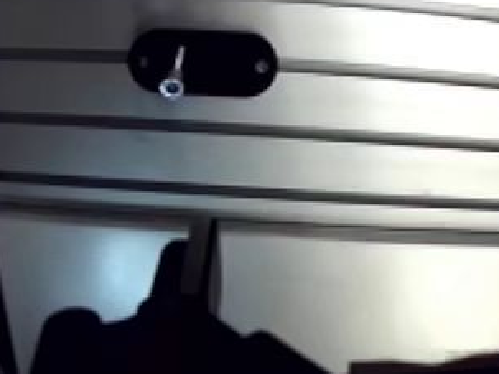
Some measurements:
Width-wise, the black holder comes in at 0.046 m.
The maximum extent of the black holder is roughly 0.104 m.
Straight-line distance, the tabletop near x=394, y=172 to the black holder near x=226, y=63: 0.152 m.
